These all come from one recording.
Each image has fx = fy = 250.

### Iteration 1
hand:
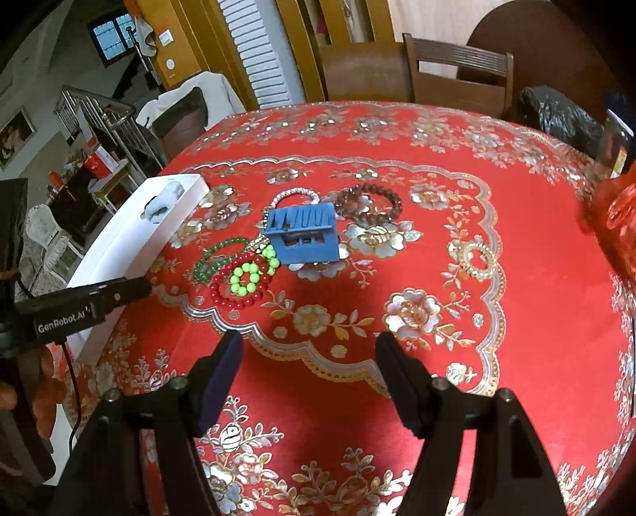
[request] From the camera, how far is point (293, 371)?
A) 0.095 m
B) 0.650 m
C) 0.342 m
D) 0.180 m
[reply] D) 0.180 m
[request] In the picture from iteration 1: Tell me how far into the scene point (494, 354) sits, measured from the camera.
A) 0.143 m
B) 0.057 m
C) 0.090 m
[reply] A) 0.143 m

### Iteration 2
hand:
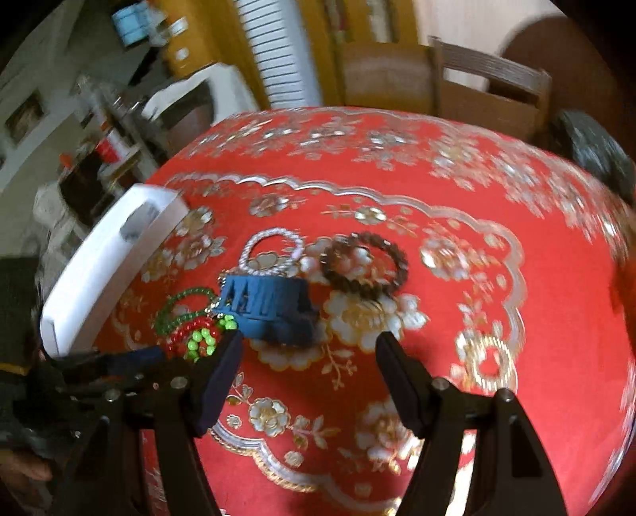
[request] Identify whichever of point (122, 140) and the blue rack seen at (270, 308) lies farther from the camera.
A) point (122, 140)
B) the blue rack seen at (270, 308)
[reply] A) point (122, 140)
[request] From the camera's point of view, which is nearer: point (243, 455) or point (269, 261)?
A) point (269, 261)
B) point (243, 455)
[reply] B) point (243, 455)
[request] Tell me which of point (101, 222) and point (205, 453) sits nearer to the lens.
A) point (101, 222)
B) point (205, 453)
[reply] B) point (205, 453)
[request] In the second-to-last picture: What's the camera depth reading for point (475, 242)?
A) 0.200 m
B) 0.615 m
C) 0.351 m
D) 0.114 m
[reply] A) 0.200 m
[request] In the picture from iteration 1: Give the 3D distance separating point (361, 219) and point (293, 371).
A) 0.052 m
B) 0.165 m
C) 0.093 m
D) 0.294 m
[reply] B) 0.165 m
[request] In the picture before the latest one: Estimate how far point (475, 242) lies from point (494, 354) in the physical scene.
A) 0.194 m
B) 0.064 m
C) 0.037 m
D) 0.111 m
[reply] D) 0.111 m
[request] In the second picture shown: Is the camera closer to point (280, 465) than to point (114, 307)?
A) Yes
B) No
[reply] A) Yes
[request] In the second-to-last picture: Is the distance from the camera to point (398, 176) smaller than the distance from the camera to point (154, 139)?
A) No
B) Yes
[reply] B) Yes
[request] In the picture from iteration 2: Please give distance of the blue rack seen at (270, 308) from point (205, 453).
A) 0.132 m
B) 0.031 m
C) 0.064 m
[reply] A) 0.132 m
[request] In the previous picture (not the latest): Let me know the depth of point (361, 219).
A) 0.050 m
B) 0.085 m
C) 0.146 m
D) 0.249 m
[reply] D) 0.249 m
